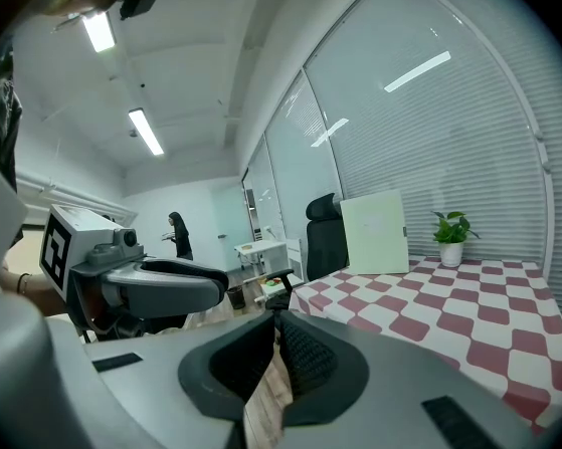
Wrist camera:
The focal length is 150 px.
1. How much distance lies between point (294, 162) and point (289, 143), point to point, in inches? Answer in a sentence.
As the crow flies, point (294, 162) to point (289, 143) is 9.1 in.
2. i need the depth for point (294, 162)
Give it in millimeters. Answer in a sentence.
Point (294, 162) lies at roughly 1538 mm from the camera.
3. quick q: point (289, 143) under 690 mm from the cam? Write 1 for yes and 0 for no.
0
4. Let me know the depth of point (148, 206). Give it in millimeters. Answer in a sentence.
Seen from the camera, point (148, 206) lies at a depth of 2897 mm.
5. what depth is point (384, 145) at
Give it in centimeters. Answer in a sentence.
The camera sees point (384, 145) at a depth of 69.6 cm.
